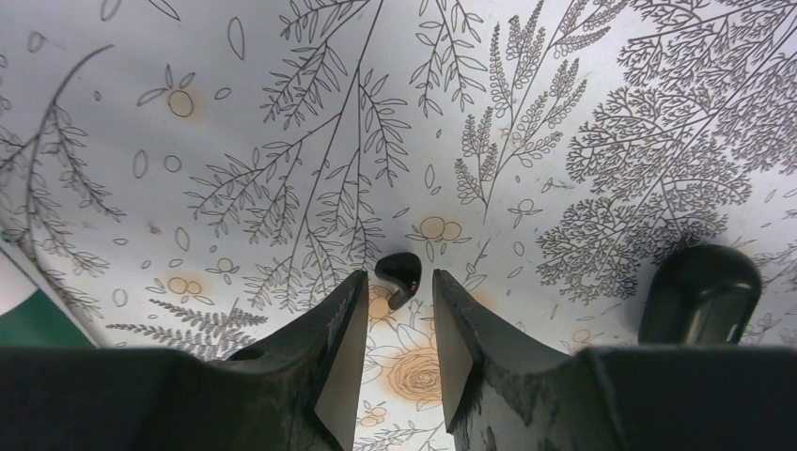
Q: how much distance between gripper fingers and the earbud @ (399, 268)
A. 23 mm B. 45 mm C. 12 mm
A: C
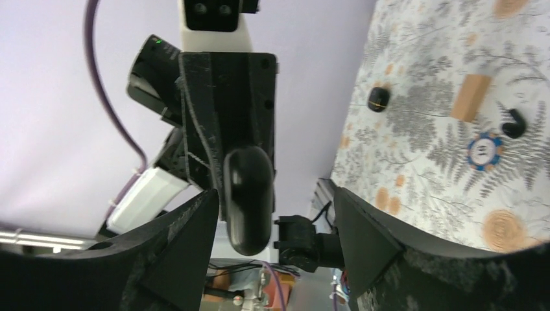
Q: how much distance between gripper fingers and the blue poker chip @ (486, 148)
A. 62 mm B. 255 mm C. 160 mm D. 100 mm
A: B
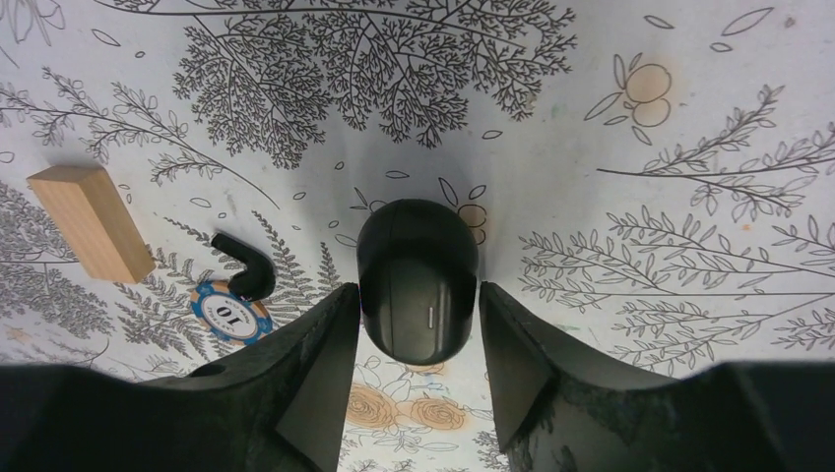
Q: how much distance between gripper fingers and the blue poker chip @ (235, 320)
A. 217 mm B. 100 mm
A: B
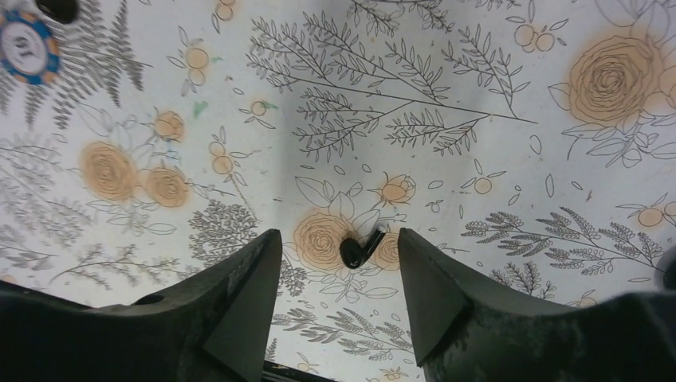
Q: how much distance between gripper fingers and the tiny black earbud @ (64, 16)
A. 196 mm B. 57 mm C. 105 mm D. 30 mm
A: A
